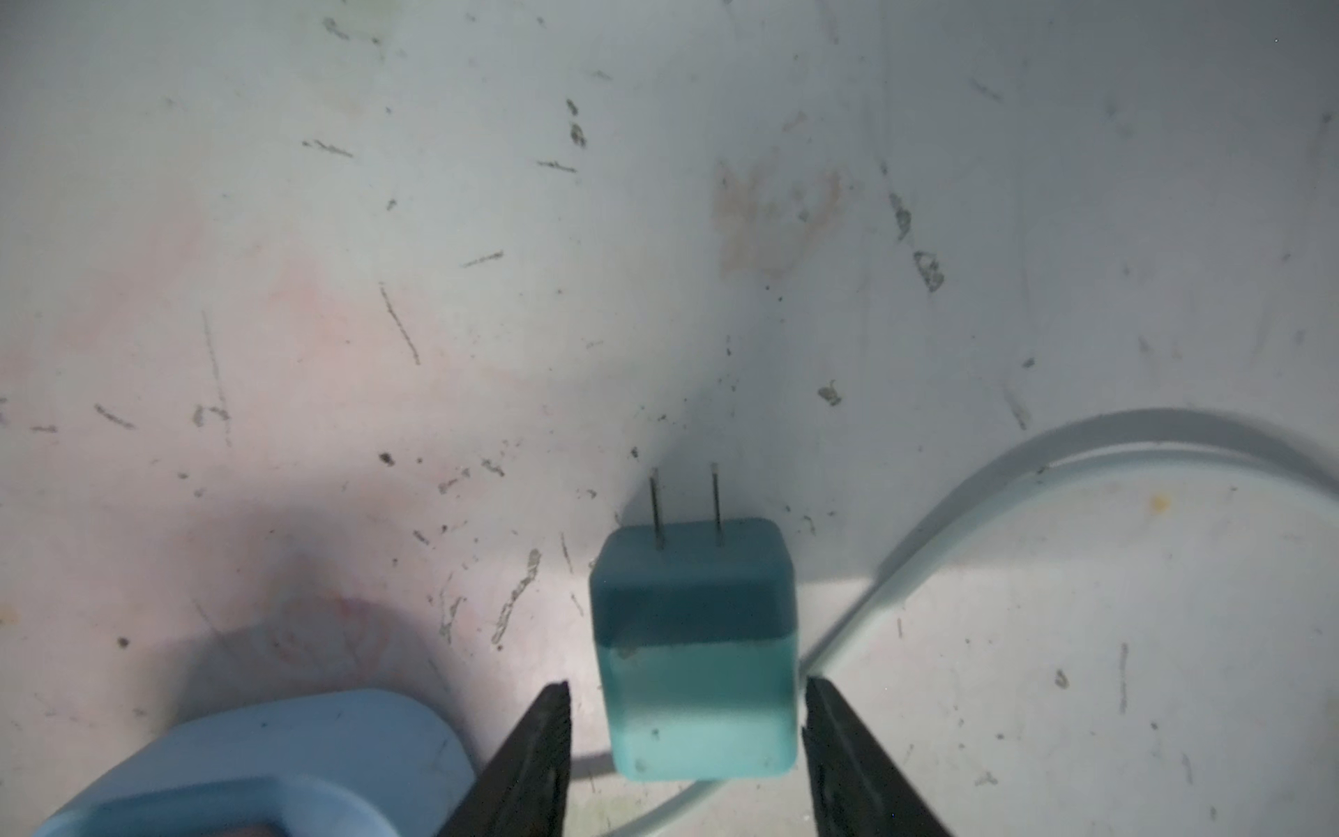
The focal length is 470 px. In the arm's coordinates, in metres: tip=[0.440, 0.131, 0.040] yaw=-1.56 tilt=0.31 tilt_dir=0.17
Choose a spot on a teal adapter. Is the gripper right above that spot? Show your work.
Teal adapter: at (694, 653)
Where the gripper would land: (679, 699)
Error right in the image ≈ 0.003 m
Error up in the image ≈ 0.010 m
Image right, in the arm's axes = (cos(yaw), sin(yaw)) = (cos(-1.56), sin(-1.56)) = (0.011, -1.000)
Image up, in the arm's axes = (-sin(yaw), cos(yaw)) = (1.000, 0.011)
Move = error right × image right + error up × image up = 0.003 × (0.011, -1.000) + 0.010 × (1.000, 0.011) = (0.010, -0.003) m
Goal = tip + move = (0.440, 0.131) + (0.010, -0.003) = (0.450, 0.128) m
Distance to move = √(0.010² + (-0.003)²) = 0.010 m
Lined up (within 0.02 m)? 0.010 < 0.02, so yes
